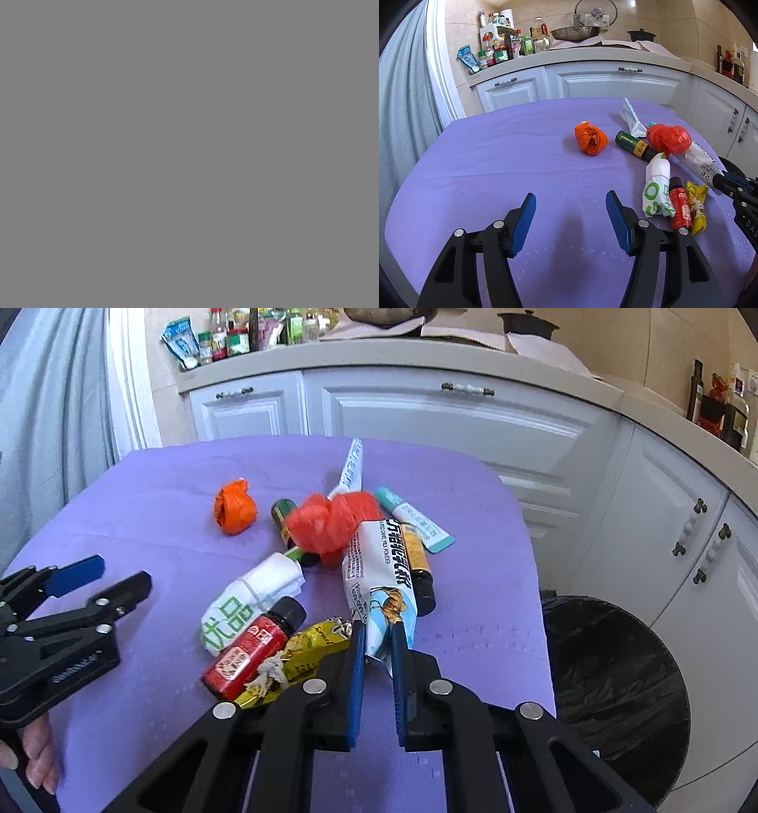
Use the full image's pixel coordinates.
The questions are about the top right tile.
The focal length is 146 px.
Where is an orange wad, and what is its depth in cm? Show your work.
Location: (591, 141)
Opposite edges: (574, 128), (603, 149)
Size in pixels = sqrt((603 - 574)**2 + (149 - 128)**2) = 36 px
Real size ~ 5.4 cm
Depth = focal length * real size / size in pixels = 146 * 5.4 / 36 = 21.9 cm
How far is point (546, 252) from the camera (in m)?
0.115
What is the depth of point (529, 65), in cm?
52.7
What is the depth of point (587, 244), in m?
0.119
